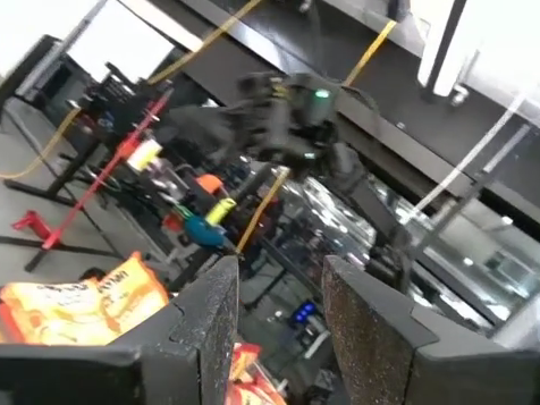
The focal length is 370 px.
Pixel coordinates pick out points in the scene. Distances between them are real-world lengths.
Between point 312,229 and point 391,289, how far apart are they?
358.2 centimetres

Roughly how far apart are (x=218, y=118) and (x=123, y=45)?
4.135 m

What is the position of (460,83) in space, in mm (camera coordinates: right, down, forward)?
(1703, -1073, 3418)

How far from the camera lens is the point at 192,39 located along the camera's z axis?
393.1cm

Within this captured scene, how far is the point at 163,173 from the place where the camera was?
241.6 cm

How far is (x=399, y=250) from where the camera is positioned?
2.105 feet

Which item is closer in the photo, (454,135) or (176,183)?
(176,183)

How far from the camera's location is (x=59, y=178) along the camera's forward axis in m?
2.906

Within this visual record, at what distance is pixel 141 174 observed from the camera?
234.0 centimetres

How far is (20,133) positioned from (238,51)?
2301mm

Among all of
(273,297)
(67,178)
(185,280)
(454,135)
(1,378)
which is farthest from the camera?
(273,297)

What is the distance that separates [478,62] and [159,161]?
271.4 cm

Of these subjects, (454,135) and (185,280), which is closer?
(185,280)

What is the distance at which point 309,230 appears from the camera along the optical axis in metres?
3.644

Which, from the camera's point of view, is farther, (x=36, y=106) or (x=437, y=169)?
(x=36, y=106)

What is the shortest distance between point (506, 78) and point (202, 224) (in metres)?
2.715

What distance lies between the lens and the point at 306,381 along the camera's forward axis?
667 millimetres

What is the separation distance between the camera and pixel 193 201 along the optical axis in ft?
8.024

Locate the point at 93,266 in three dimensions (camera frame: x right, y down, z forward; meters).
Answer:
(-1.250, 0.449, 2.506)

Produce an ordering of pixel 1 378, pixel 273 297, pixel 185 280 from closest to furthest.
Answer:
pixel 1 378
pixel 185 280
pixel 273 297

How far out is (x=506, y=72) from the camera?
3017 millimetres

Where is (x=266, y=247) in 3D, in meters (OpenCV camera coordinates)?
(-0.048, 0.450, 3.654)

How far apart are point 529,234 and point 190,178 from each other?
286.2cm
